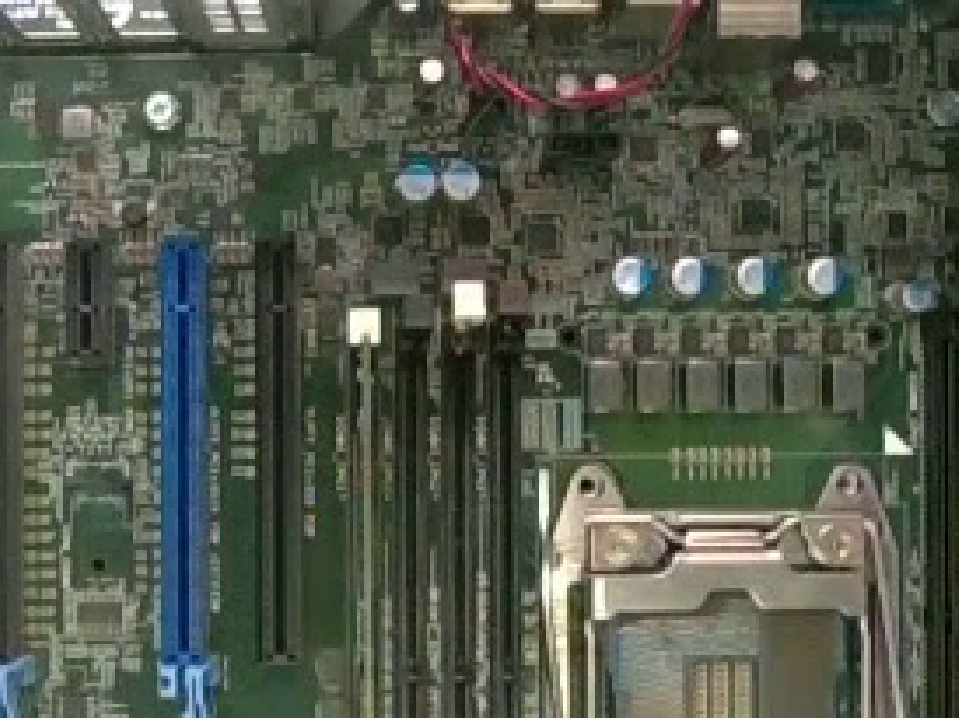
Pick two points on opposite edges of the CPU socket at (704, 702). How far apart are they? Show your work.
True size ≈ 7.6 cm
Edge pixels: (551, 702), (908, 702)
Apparent size = 908 - 551 = 357 px
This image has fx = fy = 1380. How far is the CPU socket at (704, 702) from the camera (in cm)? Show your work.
Depth = focal length × true size / apparent size = 1380 × 7.6 / 357 = 29.4 cm
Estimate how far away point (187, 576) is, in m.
0.296
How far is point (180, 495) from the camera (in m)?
0.295
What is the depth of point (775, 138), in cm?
30.0
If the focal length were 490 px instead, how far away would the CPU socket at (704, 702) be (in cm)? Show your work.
Depth = focal length × true size / apparent size = 490 × 7.6 / 357 = 10.4 cm
